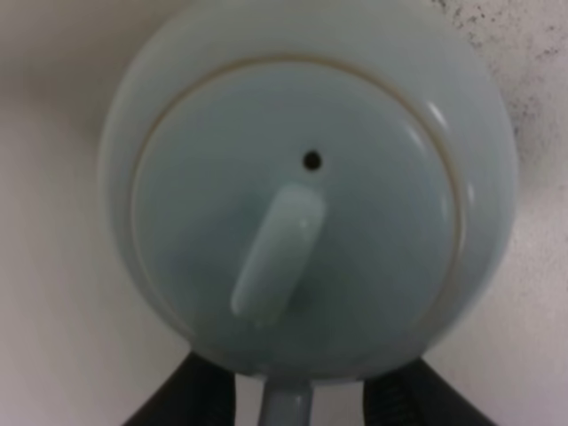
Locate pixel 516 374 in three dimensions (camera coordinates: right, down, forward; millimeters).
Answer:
(67, 47, 156)

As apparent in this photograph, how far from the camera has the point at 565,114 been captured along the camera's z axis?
0.441 feet

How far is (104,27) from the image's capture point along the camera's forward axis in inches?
5.75

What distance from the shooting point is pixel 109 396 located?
7.07 inches

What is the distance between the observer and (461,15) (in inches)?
5.14

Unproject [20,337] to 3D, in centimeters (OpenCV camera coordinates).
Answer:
(-8.6, 4.2, 17.9)

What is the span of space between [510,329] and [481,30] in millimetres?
81

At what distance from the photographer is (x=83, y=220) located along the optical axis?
16.4 cm

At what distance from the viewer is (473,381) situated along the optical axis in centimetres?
15.9

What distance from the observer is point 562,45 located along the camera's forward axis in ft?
0.426

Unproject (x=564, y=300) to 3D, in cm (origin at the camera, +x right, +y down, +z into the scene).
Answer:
(7.7, 2.5, 14.8)

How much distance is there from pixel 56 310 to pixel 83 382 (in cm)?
2.6

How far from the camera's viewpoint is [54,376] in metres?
0.181

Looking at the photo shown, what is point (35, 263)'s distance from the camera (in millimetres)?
171

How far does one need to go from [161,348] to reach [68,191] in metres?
0.056

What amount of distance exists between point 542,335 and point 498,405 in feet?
0.082

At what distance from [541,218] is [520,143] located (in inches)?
0.84

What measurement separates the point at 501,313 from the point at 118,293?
114 millimetres
